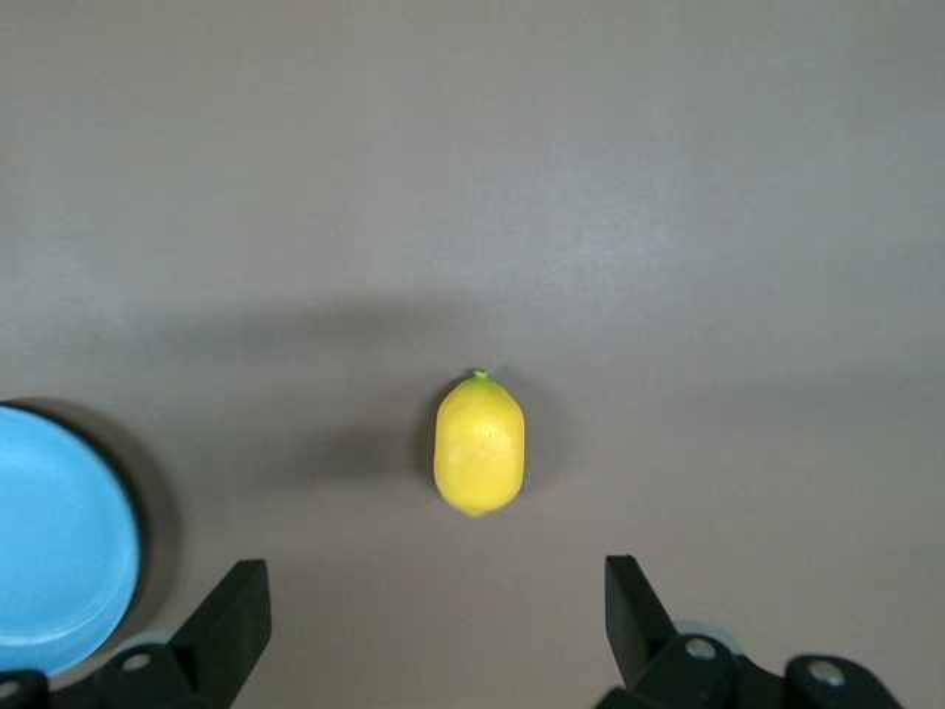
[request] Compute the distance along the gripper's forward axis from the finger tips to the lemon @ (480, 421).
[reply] 186 millimeters.
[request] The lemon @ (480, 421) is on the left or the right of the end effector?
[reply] Right.
